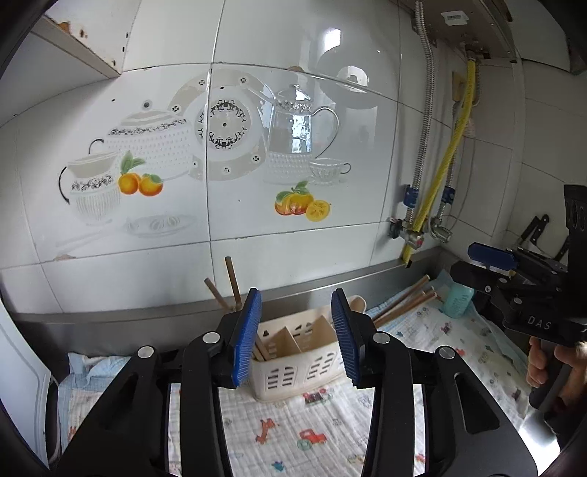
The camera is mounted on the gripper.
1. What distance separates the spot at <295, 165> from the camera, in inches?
12.8 in.
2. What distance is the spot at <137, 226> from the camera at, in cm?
25.7 cm.
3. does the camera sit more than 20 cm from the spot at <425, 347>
Yes.
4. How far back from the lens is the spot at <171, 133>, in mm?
230 mm.
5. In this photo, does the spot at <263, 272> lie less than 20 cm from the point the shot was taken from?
No.
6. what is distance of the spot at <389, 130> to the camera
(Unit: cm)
36.5 cm.
